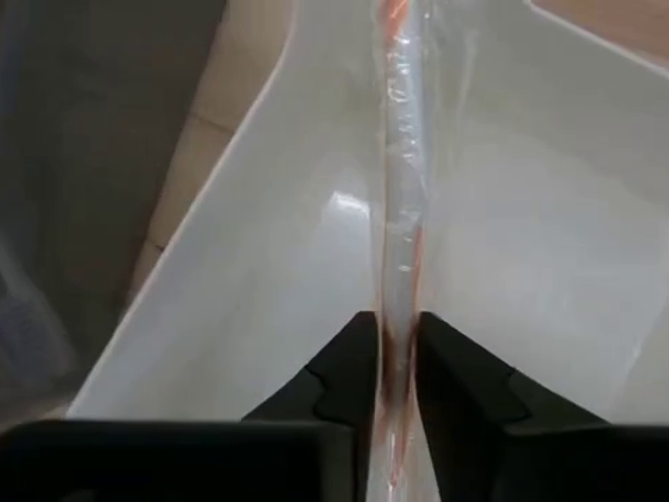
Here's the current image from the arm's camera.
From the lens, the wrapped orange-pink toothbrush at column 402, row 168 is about 15.0 cm away.
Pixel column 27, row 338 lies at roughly 15.1 cm from the camera.
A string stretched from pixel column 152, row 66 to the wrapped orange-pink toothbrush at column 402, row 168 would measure 9.9 cm.
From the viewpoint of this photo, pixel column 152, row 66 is 16.8 cm away.
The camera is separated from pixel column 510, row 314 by 14.4 cm.
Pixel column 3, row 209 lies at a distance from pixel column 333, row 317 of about 11.4 cm.
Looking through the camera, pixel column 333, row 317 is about 14.8 cm away.
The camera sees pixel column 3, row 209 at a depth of 15.2 cm.
